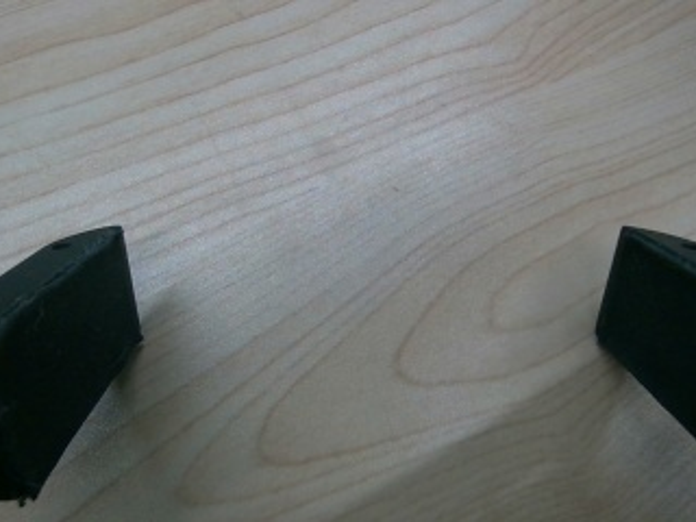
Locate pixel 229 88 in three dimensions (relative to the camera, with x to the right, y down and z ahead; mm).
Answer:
(-29, -43, 116)

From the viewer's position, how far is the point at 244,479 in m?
0.08

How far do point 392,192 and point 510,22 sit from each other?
0.06 meters

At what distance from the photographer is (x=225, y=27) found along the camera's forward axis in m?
0.12

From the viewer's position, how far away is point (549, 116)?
11.6 cm

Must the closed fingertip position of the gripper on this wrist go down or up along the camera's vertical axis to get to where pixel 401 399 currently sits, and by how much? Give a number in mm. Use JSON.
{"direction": "down", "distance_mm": 31}

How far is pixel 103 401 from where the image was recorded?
0.09 meters

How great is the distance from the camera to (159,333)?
9.3 cm

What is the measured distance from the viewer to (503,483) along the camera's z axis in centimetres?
8.4

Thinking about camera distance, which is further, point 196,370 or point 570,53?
point 570,53

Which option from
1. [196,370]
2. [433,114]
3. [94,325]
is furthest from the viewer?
[433,114]

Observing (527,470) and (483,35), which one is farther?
(483,35)

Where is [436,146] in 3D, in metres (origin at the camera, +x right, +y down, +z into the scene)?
(0.021, -0.027, 0.112)

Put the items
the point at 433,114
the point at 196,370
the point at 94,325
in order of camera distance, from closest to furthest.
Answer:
the point at 94,325
the point at 196,370
the point at 433,114

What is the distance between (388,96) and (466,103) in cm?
1.9

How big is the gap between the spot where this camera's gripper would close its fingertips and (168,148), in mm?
50

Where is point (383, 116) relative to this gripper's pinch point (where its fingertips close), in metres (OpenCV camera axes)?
(0.006, -0.030, 0.007)

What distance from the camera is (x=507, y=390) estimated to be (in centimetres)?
9.1

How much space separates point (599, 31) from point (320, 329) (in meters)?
0.11

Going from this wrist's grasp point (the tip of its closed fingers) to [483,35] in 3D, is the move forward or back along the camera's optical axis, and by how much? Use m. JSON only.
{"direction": "forward", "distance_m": 0.018}

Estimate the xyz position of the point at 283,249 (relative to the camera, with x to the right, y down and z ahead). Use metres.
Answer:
(-0.014, -0.003, 0.101)

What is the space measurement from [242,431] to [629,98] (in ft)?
0.39

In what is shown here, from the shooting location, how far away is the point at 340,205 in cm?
10.5

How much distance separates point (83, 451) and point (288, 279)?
49 millimetres

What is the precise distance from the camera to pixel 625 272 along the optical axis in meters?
0.08

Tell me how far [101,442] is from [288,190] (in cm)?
6.2

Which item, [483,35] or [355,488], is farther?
[483,35]
